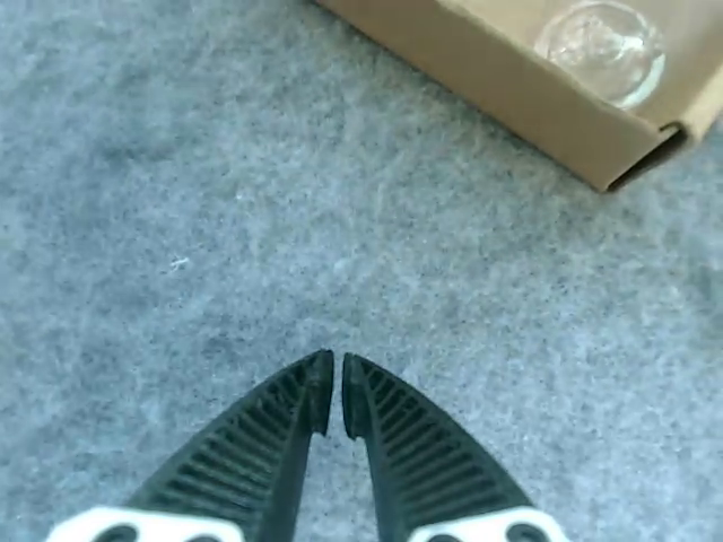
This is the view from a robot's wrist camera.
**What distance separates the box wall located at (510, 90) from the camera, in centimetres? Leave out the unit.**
13.2

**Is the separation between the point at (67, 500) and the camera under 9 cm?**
No

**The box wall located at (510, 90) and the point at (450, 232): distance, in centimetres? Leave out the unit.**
4.1

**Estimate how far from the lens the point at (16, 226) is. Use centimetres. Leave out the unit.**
15.8

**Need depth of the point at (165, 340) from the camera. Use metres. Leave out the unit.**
0.148

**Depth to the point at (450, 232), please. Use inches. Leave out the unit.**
5.8

